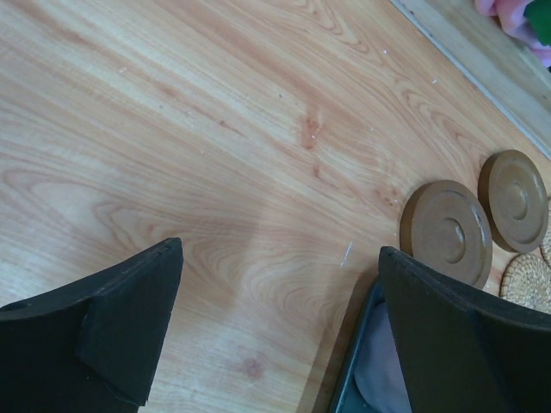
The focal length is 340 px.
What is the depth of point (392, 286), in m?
0.13
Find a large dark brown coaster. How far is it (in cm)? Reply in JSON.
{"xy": [511, 188], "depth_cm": 35.3}
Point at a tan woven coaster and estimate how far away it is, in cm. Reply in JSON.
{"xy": [527, 279], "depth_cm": 35.5}
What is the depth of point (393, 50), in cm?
30.2
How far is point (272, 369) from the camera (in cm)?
21.7
